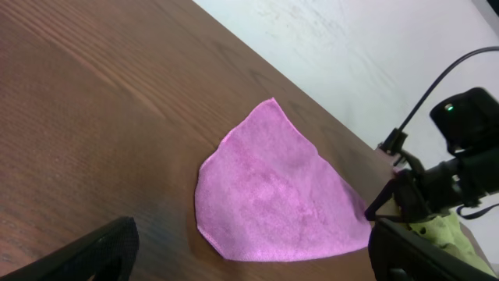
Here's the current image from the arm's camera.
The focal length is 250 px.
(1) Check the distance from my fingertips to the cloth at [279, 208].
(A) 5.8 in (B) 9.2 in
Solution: (B)
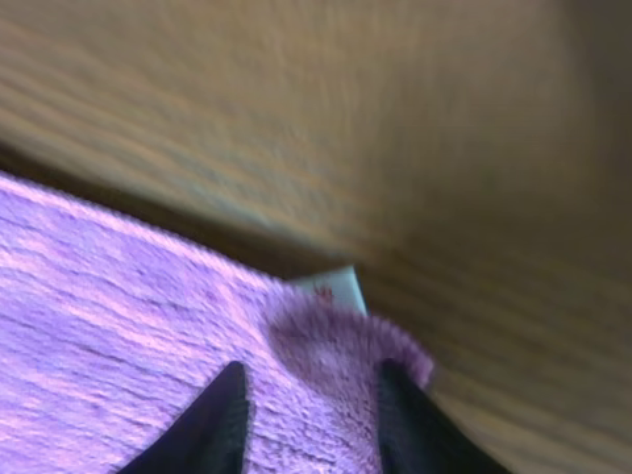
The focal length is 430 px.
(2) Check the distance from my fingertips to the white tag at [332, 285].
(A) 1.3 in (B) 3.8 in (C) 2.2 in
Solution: (A)
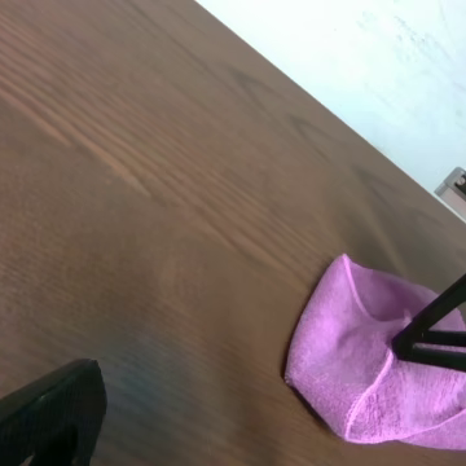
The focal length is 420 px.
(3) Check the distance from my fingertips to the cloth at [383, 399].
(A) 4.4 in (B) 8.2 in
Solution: (B)
